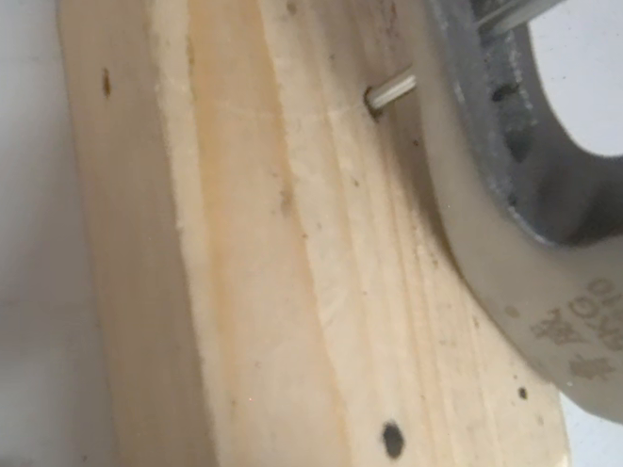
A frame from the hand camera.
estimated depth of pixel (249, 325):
90 mm
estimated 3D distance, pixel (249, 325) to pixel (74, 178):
50 mm
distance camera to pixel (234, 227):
91 mm
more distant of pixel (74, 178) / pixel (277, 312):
Pixel (74, 178)
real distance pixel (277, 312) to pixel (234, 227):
13 mm
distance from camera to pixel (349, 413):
98 mm
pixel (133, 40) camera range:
92 mm
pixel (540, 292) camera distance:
105 mm
